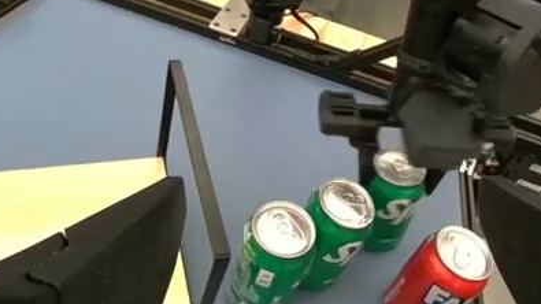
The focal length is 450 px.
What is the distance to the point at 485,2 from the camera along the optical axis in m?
0.329

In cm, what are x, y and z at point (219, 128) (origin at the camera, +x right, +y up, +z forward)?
(-6.9, 3.4, 61.4)

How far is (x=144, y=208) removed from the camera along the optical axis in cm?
8.9

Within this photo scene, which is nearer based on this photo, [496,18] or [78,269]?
[78,269]

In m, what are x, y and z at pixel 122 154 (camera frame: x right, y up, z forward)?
(-0.181, -0.002, 0.554)

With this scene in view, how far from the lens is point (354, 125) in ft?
1.371

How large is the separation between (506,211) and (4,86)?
24.89 inches

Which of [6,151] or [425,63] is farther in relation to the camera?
[6,151]

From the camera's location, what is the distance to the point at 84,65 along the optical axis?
25.19 inches

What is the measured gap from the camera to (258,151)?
60.3 centimetres

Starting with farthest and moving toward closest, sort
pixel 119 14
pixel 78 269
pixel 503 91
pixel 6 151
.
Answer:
pixel 119 14, pixel 6 151, pixel 503 91, pixel 78 269

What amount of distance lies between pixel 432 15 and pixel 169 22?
50.9cm

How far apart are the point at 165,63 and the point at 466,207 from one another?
490 millimetres

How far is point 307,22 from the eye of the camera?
2.676ft

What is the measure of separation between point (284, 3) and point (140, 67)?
239 mm

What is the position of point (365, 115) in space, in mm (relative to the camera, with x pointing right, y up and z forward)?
(92, 36, 425)

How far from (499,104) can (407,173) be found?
130 mm

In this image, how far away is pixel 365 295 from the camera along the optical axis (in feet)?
1.621

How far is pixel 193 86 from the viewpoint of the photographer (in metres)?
0.660

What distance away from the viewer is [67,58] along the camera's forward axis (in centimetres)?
64.3

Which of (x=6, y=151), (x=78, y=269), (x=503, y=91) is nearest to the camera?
(x=78, y=269)

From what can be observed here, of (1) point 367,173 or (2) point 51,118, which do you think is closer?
(1) point 367,173

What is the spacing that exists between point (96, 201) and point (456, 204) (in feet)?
1.524
